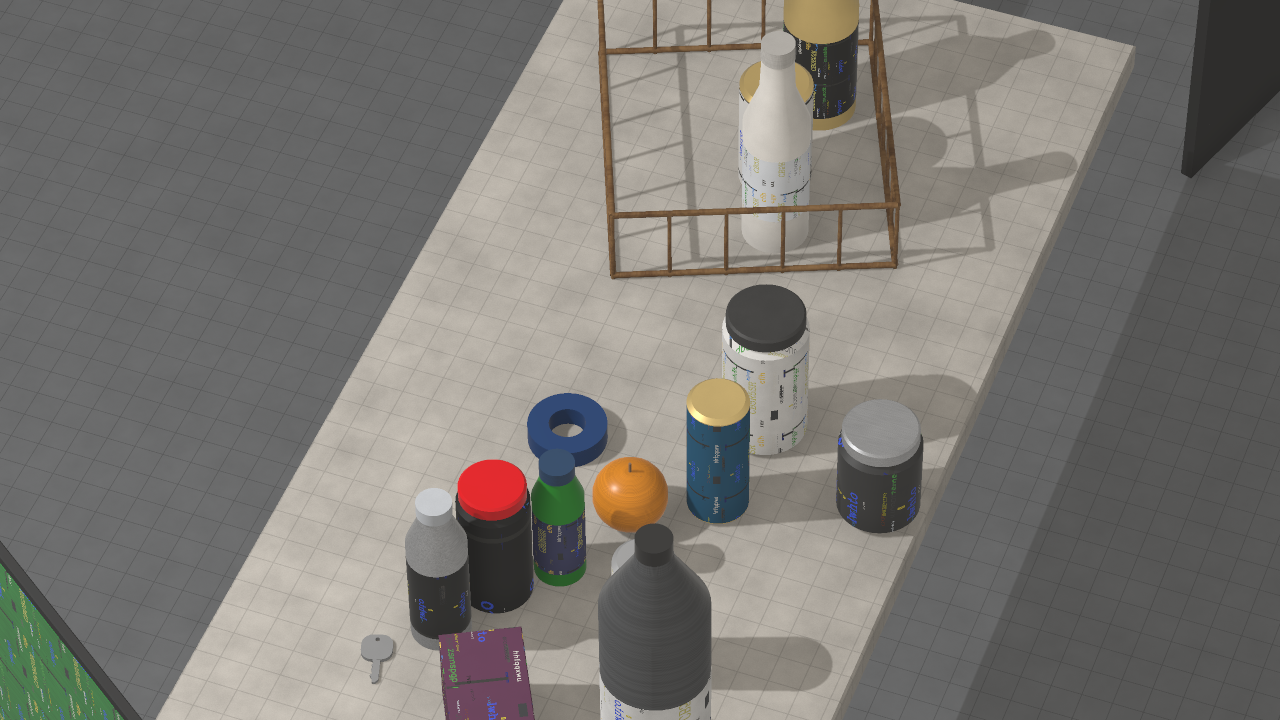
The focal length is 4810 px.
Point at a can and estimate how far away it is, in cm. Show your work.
Pixel: (718, 450)
Opposite edges: (686, 451), (749, 451)
Size in pixels = 749 − 686 = 63 px
Real size ≈ 5.3 cm
Distance from the camera = focal length × real size / size in pixels = 4810 × 5.3 / 63 = 404.7 cm
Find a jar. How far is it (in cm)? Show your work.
Pixel: (496, 534)
Opposite edges: (467, 537), (531, 534)
Size in pixels = √((531 − 467)² + (537 − 534)²) = 64 px
Real size ≈ 5.4 cm
Distance from the camera = focal length × real size / size in pixels = 4810 × 5.4 / 64 = 405.8 cm
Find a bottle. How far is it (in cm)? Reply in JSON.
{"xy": [776, 150], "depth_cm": 418.9}
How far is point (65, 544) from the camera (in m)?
5.074
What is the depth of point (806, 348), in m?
4.050
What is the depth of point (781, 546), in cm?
405.6
